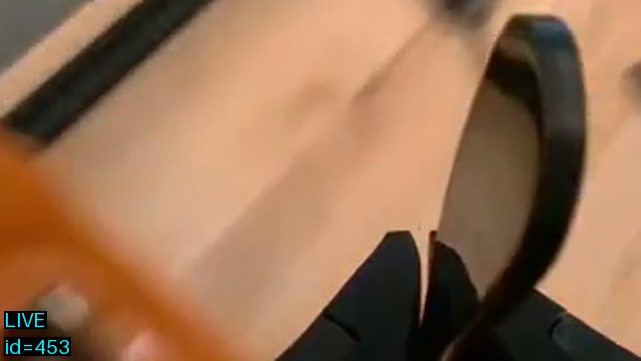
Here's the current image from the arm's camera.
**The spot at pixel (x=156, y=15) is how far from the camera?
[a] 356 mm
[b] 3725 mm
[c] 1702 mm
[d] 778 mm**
a

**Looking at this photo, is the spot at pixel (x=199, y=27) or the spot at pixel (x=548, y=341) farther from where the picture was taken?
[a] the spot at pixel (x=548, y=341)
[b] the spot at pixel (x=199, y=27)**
b

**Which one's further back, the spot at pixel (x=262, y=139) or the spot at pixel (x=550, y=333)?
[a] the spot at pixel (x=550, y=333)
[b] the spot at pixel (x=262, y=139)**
b

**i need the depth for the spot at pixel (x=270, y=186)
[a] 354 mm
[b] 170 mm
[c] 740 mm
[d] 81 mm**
a

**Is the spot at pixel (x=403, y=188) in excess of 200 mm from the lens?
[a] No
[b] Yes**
b

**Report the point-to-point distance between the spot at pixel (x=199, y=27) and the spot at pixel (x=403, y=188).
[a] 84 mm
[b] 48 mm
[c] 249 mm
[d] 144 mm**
d

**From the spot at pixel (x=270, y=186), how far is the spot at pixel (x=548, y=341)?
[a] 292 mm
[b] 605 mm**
a

